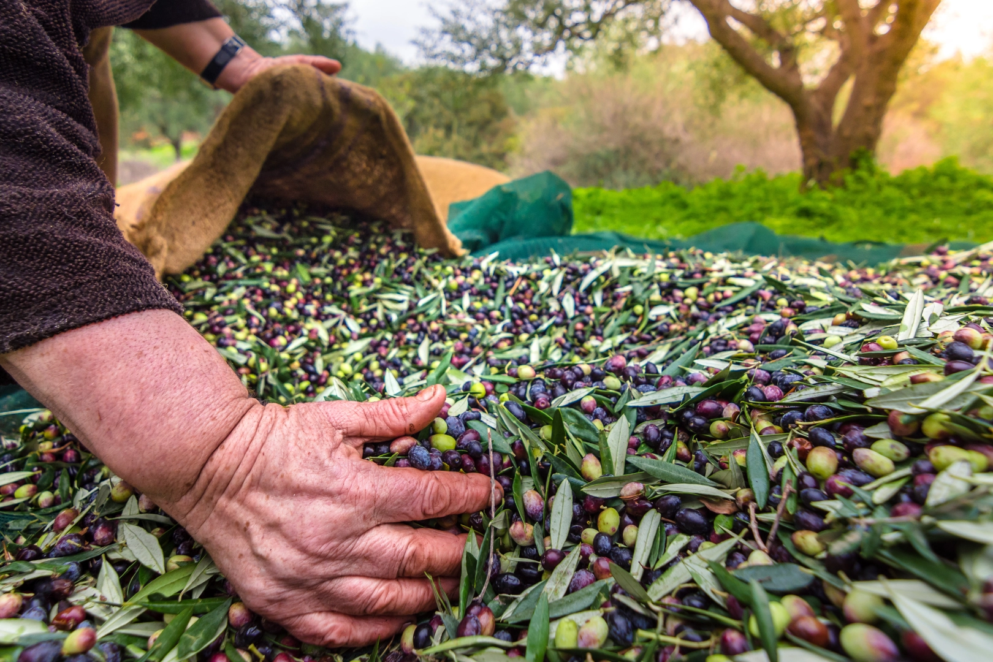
Of the surface at (814, 542) and the burlap sack at (430, 167), the more remote from the camera is the burlap sack at (430, 167).
The distance between the lens and the surface at (0, 63) is 9.8 in.
Comparing the surface at (21, 123) with the surface at (535, 207), the nearer to the camera is the surface at (21, 123).
The 3D distance between the burlap sack at (430, 167) and the surface at (0, 63) comes to 25.8 in.
